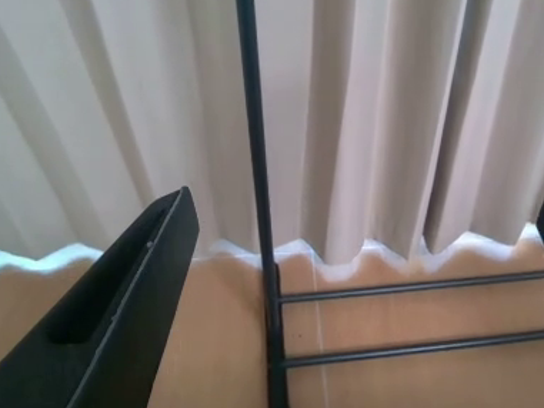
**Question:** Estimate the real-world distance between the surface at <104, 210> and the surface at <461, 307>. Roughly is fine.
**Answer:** 84 centimeters.

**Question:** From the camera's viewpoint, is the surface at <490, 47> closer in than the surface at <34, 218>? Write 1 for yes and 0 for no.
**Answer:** 1

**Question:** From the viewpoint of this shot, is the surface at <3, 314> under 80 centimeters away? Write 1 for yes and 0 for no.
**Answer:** 0

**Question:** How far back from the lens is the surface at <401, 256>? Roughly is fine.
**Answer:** 115 centimeters.

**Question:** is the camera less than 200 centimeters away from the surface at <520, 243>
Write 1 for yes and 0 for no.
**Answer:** 1

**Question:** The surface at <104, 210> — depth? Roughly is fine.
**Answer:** 113 centimeters.

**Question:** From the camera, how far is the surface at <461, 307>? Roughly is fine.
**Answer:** 102 centimeters.

